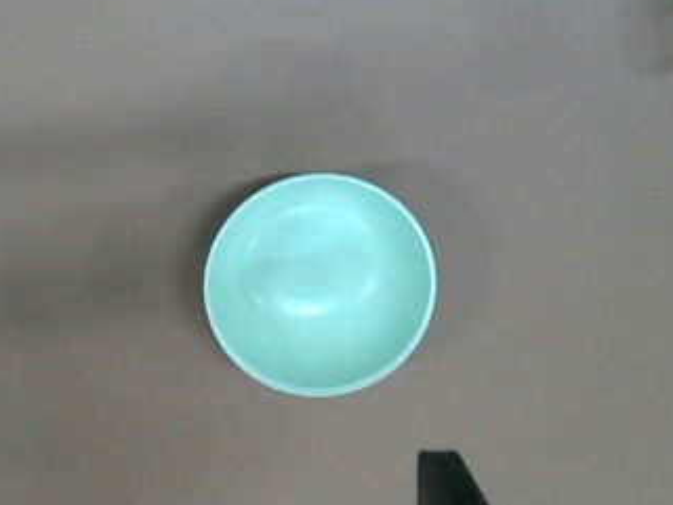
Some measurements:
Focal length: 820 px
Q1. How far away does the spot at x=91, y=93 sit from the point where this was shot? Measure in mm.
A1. ~473mm

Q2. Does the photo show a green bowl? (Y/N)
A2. Y

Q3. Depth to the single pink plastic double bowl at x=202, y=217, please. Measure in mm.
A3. not found

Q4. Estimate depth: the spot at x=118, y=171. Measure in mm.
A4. ~491mm

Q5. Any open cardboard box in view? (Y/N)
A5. N

